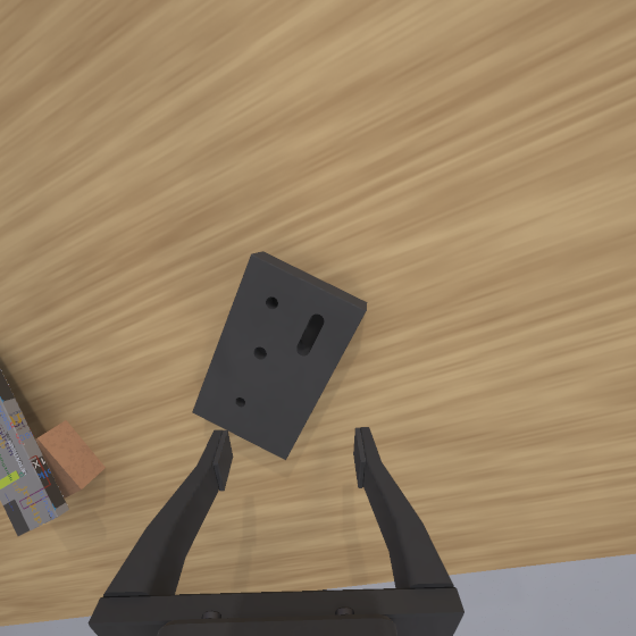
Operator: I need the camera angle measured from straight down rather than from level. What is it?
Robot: approx. 19 deg
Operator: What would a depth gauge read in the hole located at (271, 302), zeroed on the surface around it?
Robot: approx. 1 cm
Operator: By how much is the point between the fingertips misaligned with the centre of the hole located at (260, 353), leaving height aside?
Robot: approx. 4 cm
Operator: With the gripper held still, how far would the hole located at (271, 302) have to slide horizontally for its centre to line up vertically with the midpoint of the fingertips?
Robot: approx. 6 cm
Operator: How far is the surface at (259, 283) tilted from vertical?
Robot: approx. 90 deg
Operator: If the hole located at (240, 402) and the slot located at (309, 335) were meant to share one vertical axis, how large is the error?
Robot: approx. 6 cm
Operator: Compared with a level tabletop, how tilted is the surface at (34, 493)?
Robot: approx. 12 deg
